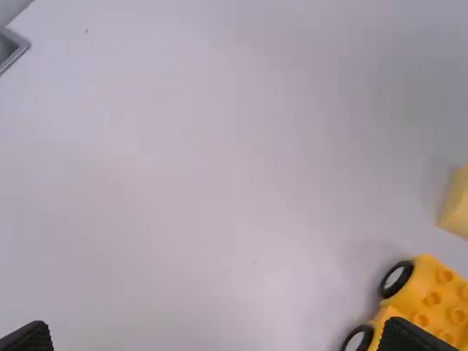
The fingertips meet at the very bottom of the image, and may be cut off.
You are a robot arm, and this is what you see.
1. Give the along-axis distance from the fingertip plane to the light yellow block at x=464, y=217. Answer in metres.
about 0.129 m
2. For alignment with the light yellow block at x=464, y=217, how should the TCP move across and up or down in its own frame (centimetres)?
right: 16.3 cm; down: 2.7 cm
